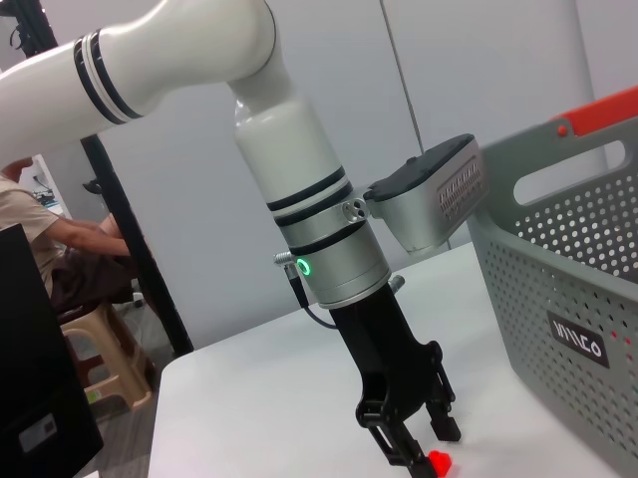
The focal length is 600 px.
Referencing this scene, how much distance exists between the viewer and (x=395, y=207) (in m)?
0.37

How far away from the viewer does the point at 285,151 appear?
375 mm

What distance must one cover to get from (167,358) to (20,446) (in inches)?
78.15

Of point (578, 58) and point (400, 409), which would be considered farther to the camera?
point (578, 58)

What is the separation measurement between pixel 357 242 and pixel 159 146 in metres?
0.46

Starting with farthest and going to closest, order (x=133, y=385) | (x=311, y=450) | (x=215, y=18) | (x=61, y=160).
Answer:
(x=61, y=160), (x=133, y=385), (x=311, y=450), (x=215, y=18)

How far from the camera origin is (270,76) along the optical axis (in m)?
0.37

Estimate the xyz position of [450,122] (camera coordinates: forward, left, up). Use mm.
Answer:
(806, -166, 159)

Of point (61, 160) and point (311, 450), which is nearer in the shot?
point (311, 450)

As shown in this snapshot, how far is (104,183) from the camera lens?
115.9 centimetres

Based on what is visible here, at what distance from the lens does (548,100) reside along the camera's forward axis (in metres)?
0.81

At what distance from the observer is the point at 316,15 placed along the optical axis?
0.75 m

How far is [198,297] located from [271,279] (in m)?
0.10

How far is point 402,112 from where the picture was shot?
794 millimetres

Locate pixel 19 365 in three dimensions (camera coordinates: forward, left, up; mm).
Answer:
(744, 373, -151)

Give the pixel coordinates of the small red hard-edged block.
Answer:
(436, 461)

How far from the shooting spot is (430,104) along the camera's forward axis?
0.80 metres

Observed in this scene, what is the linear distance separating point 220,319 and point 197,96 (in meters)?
0.31
